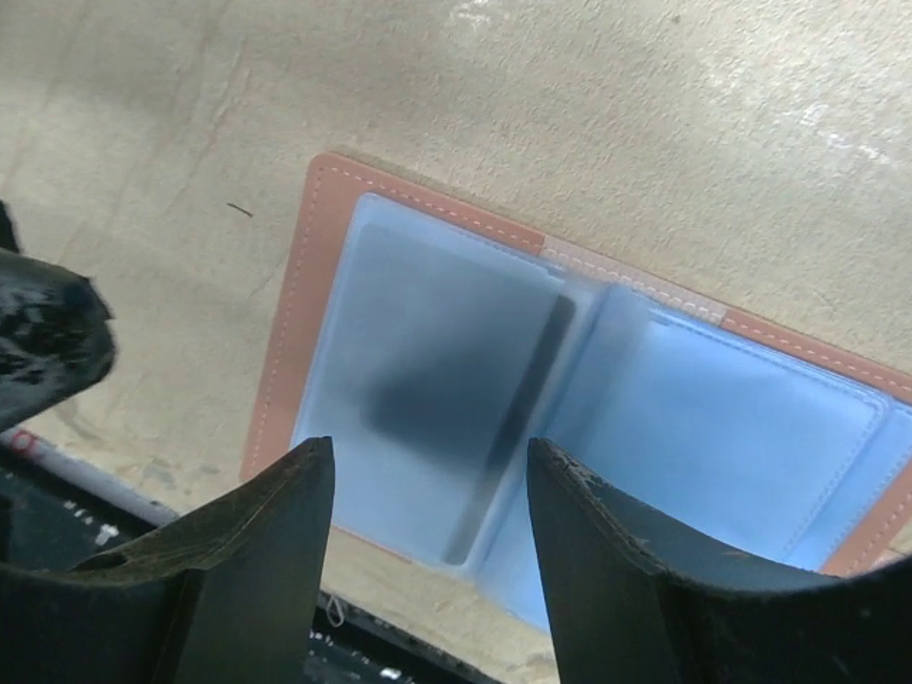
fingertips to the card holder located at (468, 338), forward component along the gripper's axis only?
23 millimeters
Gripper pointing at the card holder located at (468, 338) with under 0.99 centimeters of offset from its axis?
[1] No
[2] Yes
1
